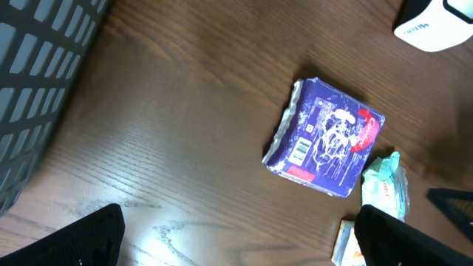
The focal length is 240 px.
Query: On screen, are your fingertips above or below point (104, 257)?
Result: above
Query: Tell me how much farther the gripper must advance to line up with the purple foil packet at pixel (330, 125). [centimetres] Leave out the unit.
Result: 20.3
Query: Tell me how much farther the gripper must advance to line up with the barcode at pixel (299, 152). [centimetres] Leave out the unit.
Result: 18.5
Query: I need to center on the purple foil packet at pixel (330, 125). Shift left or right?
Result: right
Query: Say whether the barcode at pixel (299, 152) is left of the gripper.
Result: no
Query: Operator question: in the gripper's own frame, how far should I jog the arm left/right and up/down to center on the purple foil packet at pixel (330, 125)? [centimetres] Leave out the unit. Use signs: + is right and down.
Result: 11.6, 5.1
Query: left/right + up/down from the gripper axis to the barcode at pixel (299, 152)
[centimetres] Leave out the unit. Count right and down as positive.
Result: 7.6, 7.9
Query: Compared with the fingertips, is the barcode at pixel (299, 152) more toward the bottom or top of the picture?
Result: top
